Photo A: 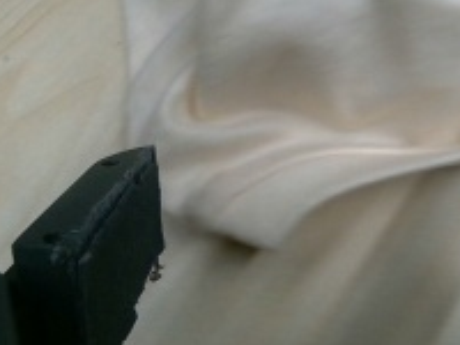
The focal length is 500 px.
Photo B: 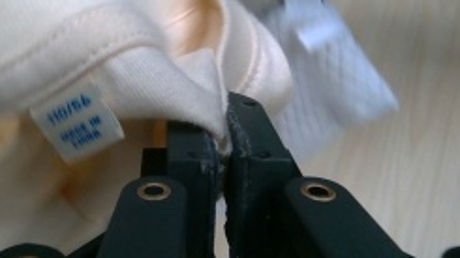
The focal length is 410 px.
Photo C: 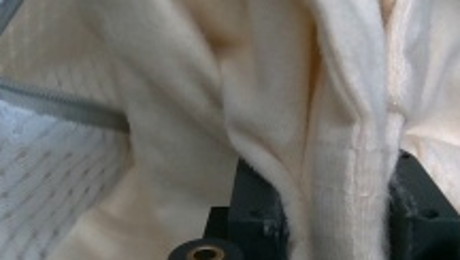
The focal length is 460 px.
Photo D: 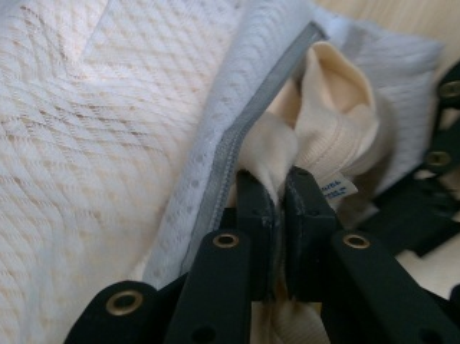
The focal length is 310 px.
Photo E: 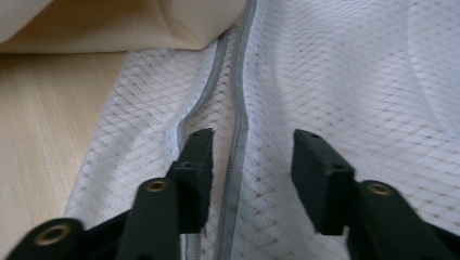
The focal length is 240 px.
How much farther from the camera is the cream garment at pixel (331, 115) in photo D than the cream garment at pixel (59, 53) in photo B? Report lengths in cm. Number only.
2.5
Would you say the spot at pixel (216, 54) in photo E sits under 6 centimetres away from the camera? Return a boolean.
False
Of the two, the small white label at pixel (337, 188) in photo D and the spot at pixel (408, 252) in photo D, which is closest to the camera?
small white label at pixel (337, 188) in photo D
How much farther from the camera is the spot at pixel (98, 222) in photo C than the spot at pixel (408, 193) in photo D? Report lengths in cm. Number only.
5.2
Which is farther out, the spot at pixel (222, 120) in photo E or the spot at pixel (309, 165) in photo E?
spot at pixel (222, 120) in photo E
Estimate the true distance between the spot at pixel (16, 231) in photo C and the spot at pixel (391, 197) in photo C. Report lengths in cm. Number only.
9.9
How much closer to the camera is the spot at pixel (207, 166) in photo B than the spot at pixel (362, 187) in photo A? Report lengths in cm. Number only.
5.6
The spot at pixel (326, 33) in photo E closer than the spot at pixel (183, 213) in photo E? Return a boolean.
False
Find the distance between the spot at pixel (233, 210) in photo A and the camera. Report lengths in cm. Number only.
13.3
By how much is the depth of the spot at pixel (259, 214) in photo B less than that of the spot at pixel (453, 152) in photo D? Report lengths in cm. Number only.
2.1
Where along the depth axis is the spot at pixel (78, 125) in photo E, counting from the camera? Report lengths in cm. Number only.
13.8
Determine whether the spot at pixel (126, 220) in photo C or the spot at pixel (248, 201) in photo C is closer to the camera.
spot at pixel (248, 201) in photo C
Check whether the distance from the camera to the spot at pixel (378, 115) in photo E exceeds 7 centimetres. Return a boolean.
True
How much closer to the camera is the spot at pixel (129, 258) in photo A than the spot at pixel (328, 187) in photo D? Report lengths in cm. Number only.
3.2
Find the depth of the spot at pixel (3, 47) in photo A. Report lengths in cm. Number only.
15.8
